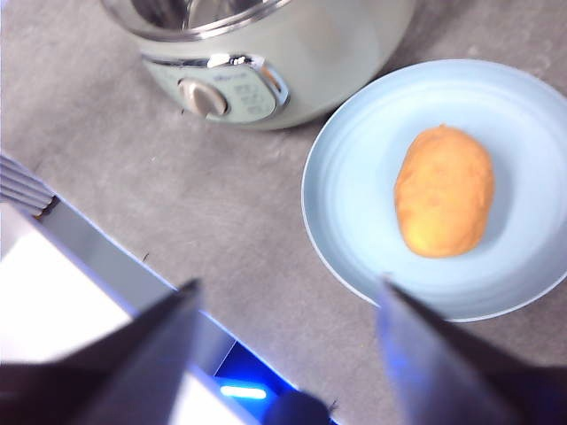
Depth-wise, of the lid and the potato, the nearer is the potato.
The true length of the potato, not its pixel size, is 8.7 centimeters.
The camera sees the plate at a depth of 30.1 centimeters.
